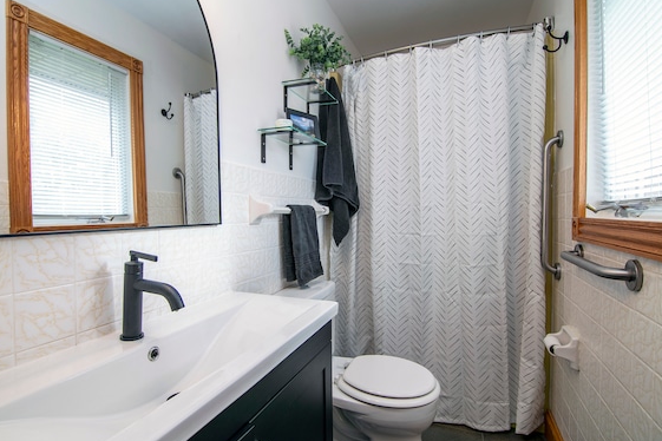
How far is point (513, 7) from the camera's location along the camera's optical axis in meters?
2.15

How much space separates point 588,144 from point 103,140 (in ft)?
5.05

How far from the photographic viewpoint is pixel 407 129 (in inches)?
73.5

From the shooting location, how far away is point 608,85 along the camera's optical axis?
1.12 m

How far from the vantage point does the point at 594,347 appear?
45.2 inches

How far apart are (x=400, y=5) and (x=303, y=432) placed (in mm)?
2318

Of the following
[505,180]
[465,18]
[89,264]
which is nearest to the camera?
[89,264]

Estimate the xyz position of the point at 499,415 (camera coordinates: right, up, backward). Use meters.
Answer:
(0.85, -1.00, -1.71)

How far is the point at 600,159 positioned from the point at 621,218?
0.33 m

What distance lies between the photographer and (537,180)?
161 cm

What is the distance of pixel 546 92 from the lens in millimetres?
1726

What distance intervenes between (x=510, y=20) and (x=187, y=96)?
2.39 metres

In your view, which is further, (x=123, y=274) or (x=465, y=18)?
(x=465, y=18)

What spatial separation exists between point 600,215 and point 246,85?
1.35 meters

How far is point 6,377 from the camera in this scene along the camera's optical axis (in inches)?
21.1

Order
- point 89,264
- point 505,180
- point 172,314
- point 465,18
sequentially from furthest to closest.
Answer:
point 465,18
point 505,180
point 172,314
point 89,264

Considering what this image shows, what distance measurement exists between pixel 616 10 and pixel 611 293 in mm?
862

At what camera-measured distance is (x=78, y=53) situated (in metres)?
0.67

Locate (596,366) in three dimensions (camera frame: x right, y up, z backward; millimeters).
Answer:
(874, -482, -1126)

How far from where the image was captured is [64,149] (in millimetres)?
647

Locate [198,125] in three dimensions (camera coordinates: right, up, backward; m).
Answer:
(-0.43, 0.31, -1.02)

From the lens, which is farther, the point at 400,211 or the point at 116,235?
the point at 400,211

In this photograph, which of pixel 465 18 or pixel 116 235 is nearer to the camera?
pixel 116 235
